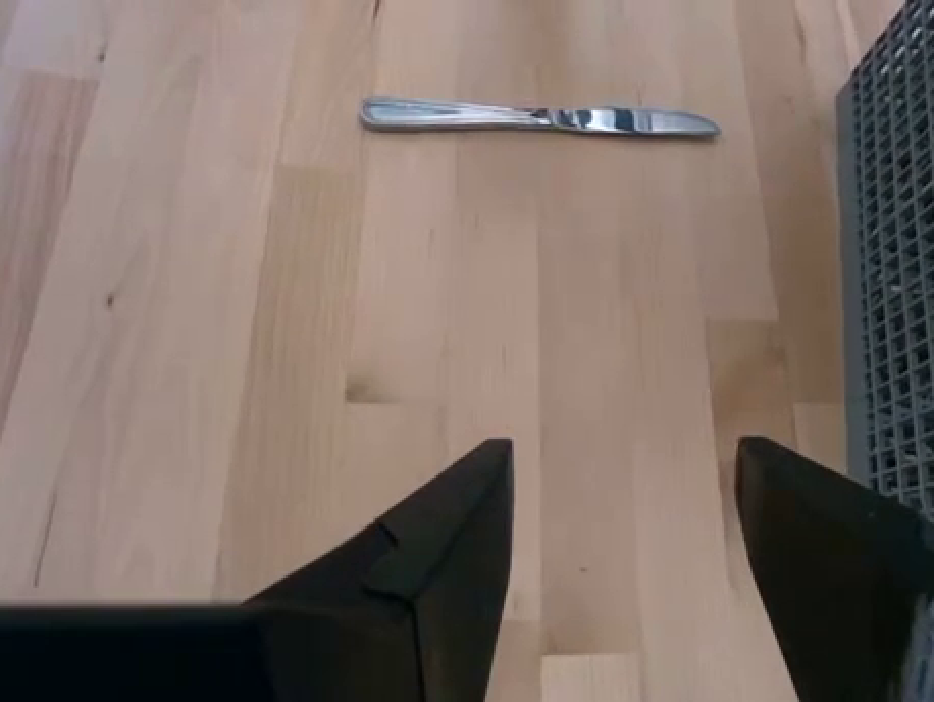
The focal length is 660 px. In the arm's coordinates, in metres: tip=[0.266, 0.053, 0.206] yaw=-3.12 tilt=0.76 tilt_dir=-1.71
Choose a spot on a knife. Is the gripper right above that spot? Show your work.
Knife: pixel (392, 113)
Where the gripper would land: (514, 577)
Gap right in the image ≈ -0.080 m
Gap up in the image ≈ 0.248 m
Image right, in the arm's axes = (cos(yaw), sin(yaw)) = (cos(-3.12), sin(-3.12)) = (-1.000, -0.022)
Image up, in the arm's axes = (-sin(yaw), cos(yaw)) = (0.022, -1.000)
Move = gap right · image right + gap up · image up = -0.080 · (-1.000, -0.022) + 0.248 · (0.022, -1.000) = (0.085, -0.246) m
New position = tip + move = (0.266, 0.053) + (0.085, -0.246) = (0.351, -0.193) m
Distance to move = √(0.085² + (-0.246)²) = 0.260 m
Lined up (within 0.02 m)? 0.260 ≥ 0.02, so no
